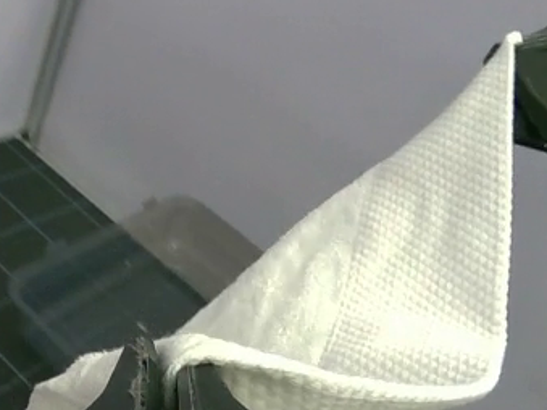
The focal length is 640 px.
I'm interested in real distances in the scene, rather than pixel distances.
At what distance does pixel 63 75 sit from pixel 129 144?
0.580 feet

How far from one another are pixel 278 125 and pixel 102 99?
1.090 ft

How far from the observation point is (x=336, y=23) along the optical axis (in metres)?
0.893

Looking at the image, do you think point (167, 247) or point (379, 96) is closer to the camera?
point (379, 96)

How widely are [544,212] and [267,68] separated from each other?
16.48 inches

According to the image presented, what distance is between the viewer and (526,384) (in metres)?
0.919

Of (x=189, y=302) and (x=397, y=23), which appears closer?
(x=397, y=23)

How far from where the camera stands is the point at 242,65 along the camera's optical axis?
0.968 meters

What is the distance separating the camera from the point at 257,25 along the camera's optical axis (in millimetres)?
940

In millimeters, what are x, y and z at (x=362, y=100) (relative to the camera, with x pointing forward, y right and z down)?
(908, 117, -139)

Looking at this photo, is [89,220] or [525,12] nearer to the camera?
[525,12]

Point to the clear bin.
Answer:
[84,292]

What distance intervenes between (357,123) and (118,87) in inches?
16.31

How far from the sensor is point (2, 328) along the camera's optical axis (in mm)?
778

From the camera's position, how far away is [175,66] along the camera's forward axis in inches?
39.95

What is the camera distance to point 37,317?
760 mm

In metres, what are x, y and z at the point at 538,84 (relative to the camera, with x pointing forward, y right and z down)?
(0.373, 0.141, -0.063)

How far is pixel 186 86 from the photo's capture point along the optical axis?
3.338 feet
